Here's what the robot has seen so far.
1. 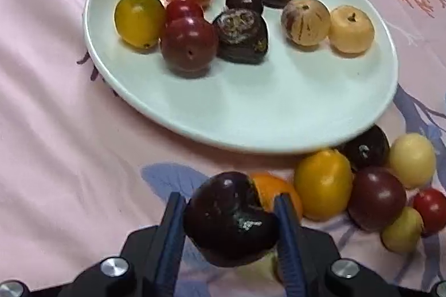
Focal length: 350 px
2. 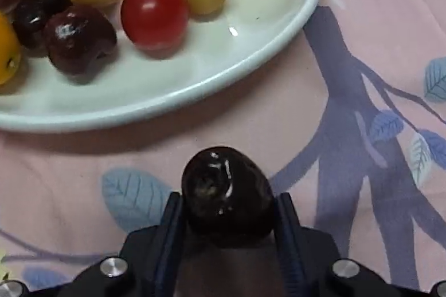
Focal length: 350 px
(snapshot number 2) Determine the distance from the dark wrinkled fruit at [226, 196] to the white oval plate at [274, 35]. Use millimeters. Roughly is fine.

69 mm

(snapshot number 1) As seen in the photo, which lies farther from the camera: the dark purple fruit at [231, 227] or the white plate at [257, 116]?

the white plate

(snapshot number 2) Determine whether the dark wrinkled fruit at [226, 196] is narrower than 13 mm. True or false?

false

